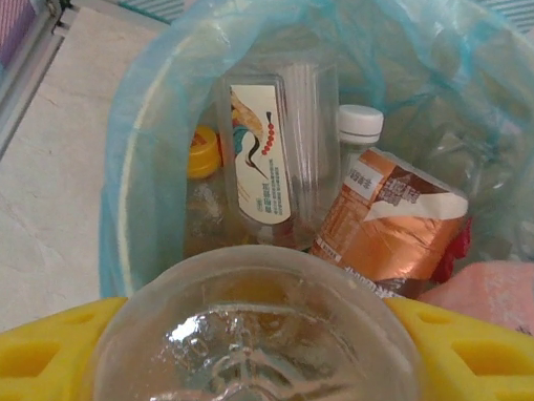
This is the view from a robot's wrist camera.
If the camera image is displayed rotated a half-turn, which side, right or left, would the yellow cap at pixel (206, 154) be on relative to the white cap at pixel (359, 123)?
Right
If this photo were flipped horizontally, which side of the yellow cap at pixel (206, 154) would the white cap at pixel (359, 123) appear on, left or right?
Left
